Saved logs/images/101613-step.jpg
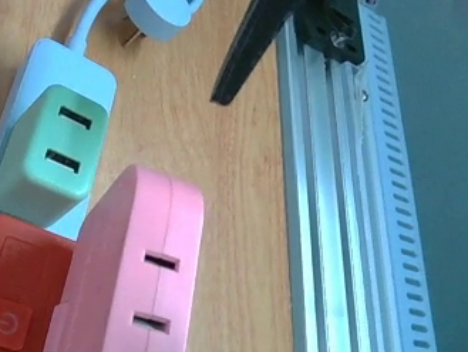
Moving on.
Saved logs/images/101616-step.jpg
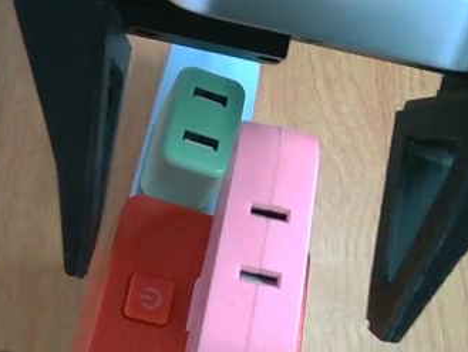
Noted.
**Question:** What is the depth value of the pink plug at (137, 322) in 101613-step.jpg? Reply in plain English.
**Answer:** Maybe 107 mm.

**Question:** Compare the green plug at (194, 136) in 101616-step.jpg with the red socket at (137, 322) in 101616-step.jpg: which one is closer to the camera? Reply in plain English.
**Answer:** The nearer one is the red socket.

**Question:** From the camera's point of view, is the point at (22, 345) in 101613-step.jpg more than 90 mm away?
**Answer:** yes

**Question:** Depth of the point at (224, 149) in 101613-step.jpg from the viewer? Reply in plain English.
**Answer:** The camera is 343 mm from the point at (224, 149) in 101613-step.jpg.

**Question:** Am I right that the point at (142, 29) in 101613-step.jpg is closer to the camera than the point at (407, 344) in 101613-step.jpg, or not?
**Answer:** yes

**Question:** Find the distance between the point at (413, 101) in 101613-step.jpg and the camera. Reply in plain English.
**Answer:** 518 mm, roughly.

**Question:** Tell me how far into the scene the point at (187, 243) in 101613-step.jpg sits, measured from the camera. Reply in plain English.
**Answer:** It's about 118 mm away.

